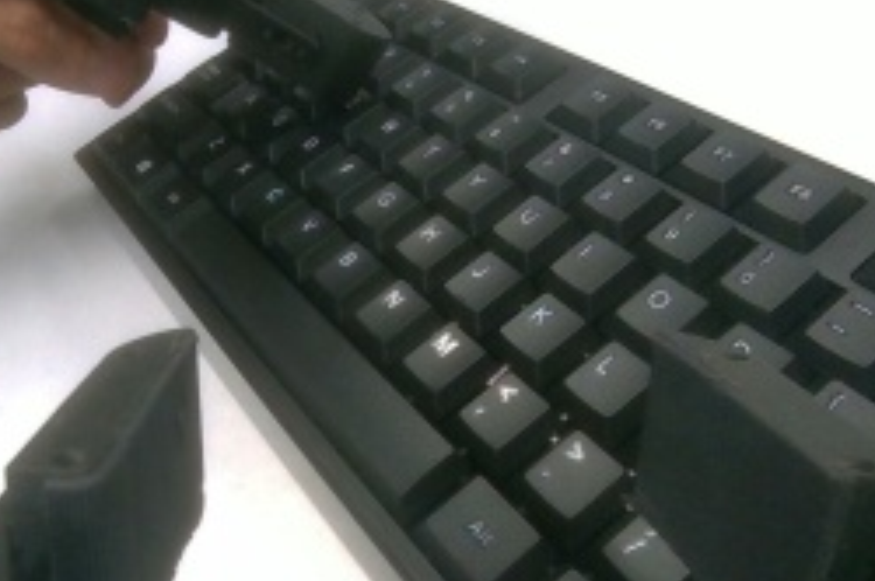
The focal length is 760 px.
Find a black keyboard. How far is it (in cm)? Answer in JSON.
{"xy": [432, 246], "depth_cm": 18.2}
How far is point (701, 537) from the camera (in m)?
0.08
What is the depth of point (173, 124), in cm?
25.2
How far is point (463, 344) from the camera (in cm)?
16.3
